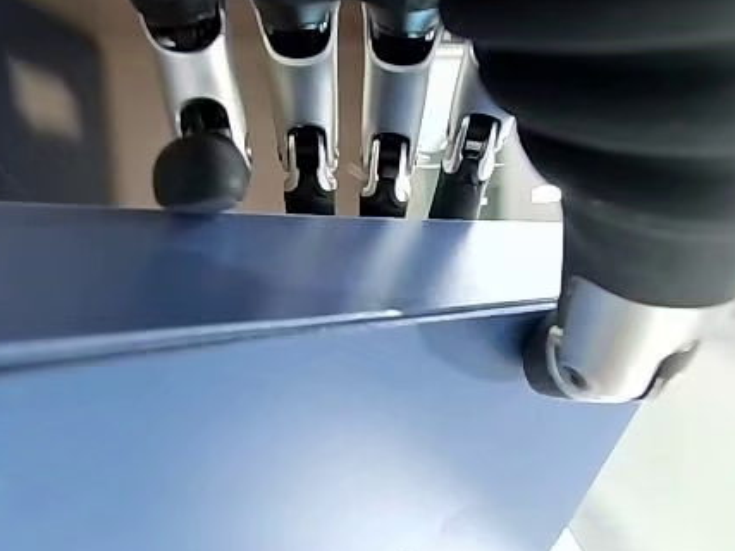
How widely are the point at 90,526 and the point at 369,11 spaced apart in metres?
0.12

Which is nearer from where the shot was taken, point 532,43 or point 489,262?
point 532,43

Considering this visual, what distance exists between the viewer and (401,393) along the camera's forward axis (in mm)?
89

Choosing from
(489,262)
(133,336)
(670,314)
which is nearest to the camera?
(133,336)

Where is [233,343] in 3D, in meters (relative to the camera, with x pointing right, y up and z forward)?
(-0.016, -0.008, 0.064)

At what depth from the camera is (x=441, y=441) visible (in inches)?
4.05

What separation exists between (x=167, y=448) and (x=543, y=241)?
0.11 m

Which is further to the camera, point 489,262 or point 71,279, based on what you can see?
point 489,262

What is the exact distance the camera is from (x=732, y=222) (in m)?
0.06

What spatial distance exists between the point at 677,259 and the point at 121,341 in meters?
0.07

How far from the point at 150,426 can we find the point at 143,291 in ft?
0.05

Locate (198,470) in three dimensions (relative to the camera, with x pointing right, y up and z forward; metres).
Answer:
(-0.023, -0.026, 0.071)

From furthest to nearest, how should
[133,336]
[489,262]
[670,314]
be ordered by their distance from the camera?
[489,262] > [670,314] > [133,336]

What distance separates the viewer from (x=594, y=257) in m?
0.08

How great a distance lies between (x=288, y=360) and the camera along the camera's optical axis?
71 millimetres

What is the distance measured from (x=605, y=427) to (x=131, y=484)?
0.12 meters

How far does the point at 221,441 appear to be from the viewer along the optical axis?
71 mm

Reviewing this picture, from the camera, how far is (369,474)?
95mm

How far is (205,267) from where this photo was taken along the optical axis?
0.08 meters

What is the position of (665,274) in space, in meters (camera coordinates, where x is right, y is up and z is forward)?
(0.039, 0.000, 0.073)

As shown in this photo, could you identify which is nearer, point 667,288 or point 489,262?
point 667,288

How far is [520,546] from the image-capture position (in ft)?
0.51

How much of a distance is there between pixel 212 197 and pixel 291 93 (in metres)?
0.06
